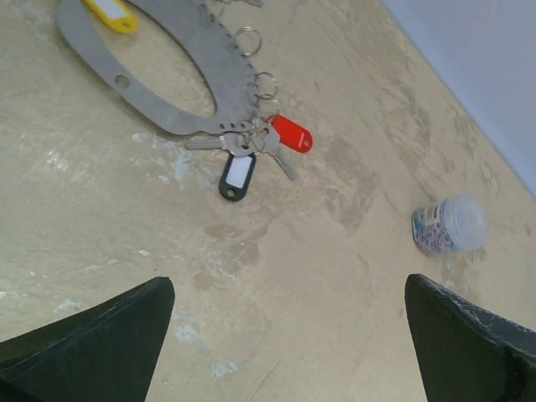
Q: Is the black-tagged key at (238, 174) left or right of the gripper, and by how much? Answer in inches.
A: Left: 2 inches
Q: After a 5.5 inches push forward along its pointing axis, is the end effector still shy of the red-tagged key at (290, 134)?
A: Yes
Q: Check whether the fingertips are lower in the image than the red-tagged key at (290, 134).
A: Yes
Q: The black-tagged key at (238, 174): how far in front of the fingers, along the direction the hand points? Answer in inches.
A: Around 6 inches
